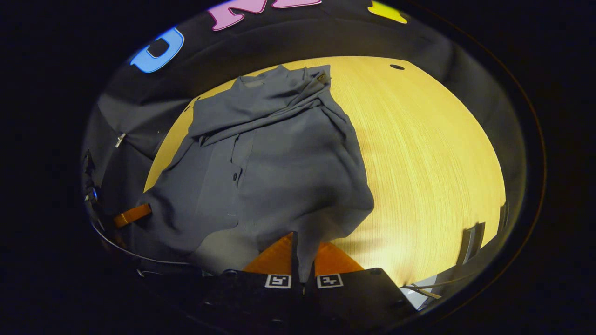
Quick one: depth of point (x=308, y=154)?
roughly 218 mm
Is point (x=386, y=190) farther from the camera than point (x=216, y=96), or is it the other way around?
point (x=216, y=96)
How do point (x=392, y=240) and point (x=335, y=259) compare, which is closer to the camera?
point (x=335, y=259)
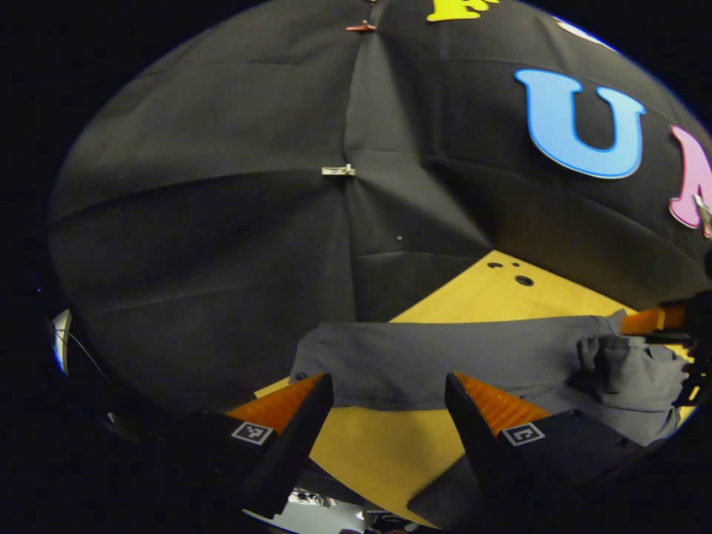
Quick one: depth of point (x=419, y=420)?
roughly 213 mm
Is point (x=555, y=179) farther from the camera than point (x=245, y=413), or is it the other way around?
point (x=555, y=179)
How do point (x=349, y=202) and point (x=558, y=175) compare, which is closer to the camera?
point (x=558, y=175)
